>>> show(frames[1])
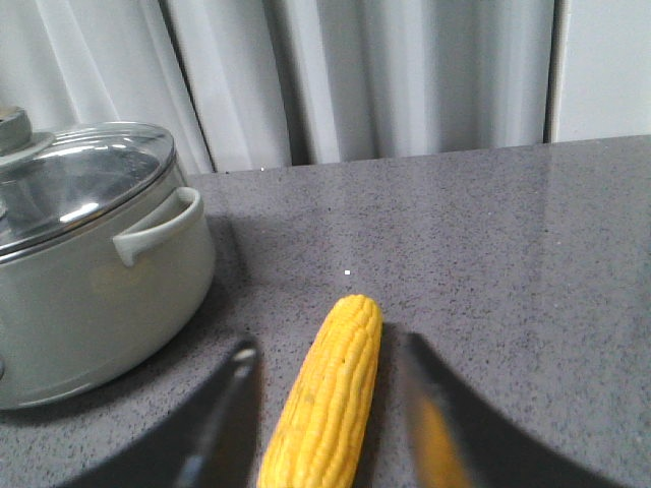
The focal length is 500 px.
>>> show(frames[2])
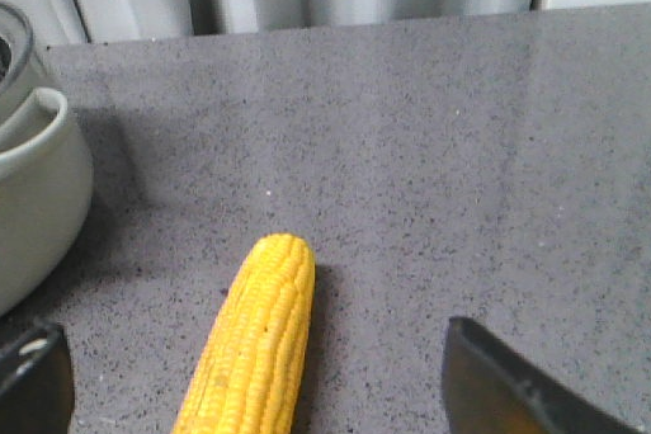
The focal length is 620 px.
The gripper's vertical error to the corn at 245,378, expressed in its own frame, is 10 cm down.
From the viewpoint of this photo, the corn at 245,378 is 28 cm away.
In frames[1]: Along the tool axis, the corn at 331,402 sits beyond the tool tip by 14 cm.
